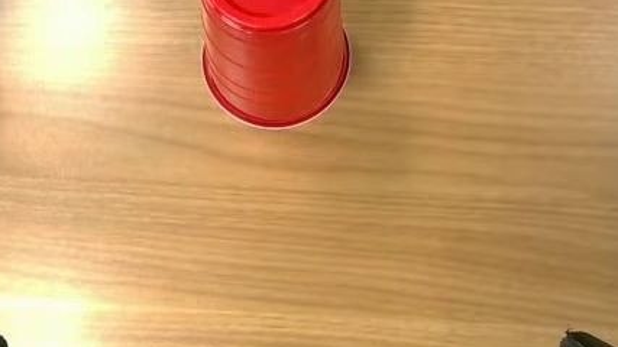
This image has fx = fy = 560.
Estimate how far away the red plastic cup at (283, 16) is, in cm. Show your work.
Real size ≈ 6.6 cm
Endpoints: (202, 20), (338, 15)
Size in the image = √((338 − 202)² + (20 − 15)²) = 136 px
Distance from the camera = focal length × real size / size in the image = 560 × 6.6 / 136 = 27.2 cm
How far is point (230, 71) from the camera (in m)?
0.30
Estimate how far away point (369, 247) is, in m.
0.34
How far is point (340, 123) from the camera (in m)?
0.35
